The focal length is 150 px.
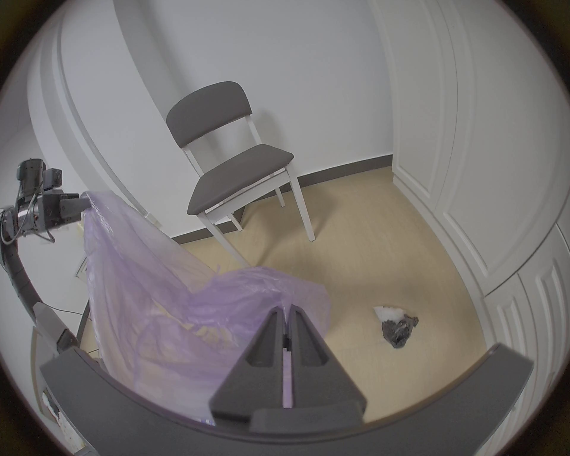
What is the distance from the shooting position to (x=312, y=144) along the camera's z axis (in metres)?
0.891

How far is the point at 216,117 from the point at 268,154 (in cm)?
34.8

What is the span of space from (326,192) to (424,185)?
1.886ft

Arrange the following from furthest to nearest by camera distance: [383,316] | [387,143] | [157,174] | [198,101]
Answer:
[387,143]
[157,174]
[198,101]
[383,316]

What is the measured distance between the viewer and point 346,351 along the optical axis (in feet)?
1.309

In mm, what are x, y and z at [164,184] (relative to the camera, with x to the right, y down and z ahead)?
(-720, -263, 760)

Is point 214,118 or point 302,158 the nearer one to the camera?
point 214,118

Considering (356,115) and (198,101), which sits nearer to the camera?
(198,101)

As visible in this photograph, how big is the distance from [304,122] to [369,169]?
0.567 meters

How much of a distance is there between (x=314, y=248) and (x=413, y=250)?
0.446 meters

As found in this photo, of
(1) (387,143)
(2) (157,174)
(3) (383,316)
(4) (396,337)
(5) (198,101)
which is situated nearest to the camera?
(4) (396,337)

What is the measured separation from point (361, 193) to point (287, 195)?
1.652ft

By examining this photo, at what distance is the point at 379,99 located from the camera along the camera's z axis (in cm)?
65.7

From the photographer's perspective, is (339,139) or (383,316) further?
(339,139)

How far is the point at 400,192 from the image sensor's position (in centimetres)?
76.4

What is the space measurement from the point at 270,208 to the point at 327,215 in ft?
1.326

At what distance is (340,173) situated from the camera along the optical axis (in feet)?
3.348

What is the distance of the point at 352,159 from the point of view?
37.36 inches

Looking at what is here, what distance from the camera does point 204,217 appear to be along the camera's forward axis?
0.474 metres

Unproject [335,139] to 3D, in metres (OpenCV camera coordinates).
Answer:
(0.321, -0.560, 0.863)

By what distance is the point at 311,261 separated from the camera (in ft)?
2.224

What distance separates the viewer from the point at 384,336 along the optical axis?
0.327 meters

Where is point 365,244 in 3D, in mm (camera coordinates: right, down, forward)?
(364, 72, 641)
